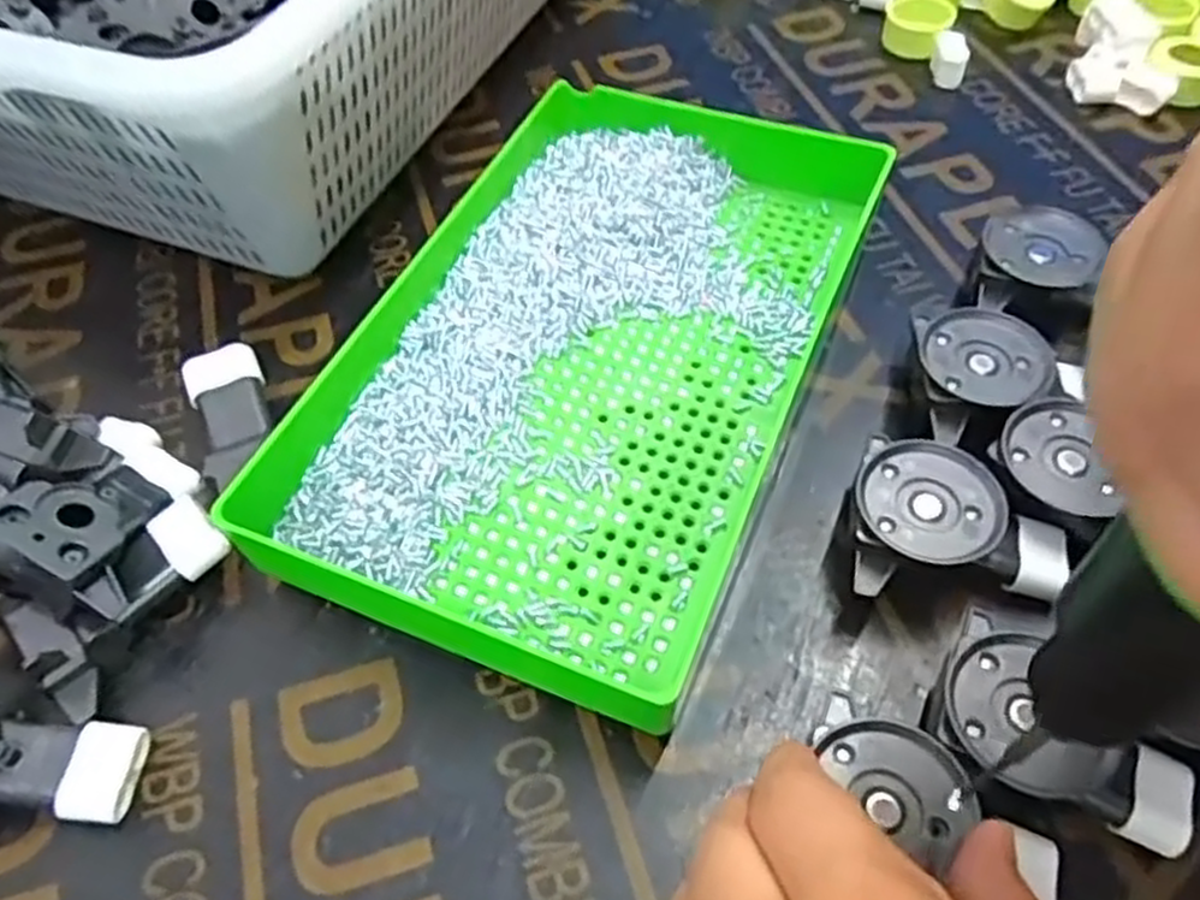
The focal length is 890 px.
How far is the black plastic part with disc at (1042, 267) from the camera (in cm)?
33.8
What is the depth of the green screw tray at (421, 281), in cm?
32.5
